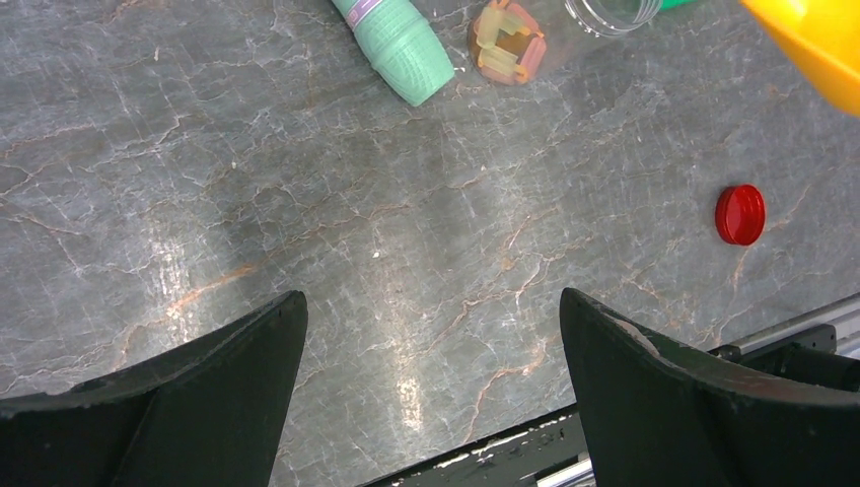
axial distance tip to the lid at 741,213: 23.2 cm
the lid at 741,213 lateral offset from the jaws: 32.4 cm to the right
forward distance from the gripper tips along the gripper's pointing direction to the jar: 20.7 cm
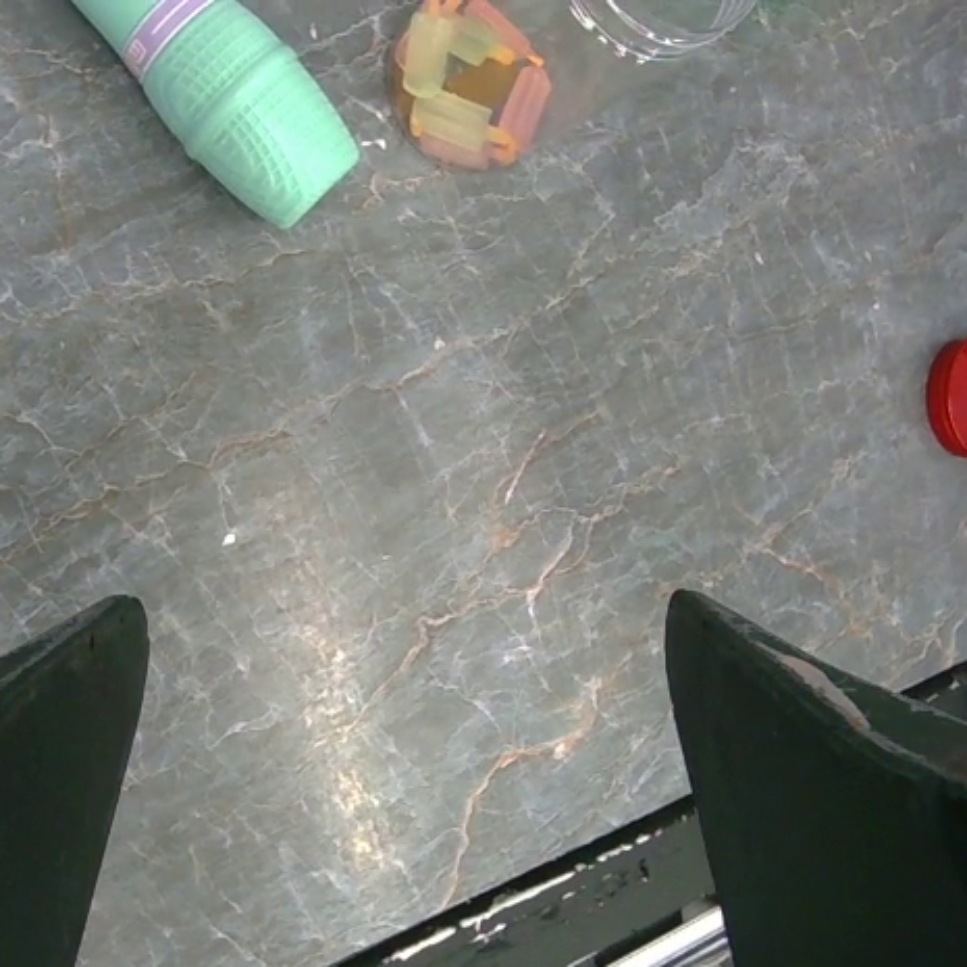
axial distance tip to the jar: 25.1 cm
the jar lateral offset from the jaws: 4.0 cm to the right
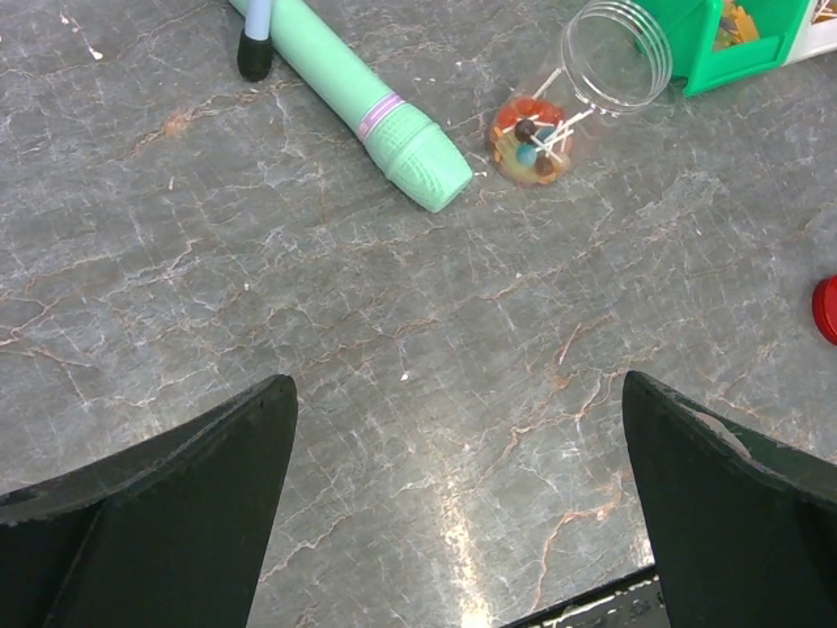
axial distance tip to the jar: 21.4 cm
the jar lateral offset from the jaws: 7.9 cm to the right
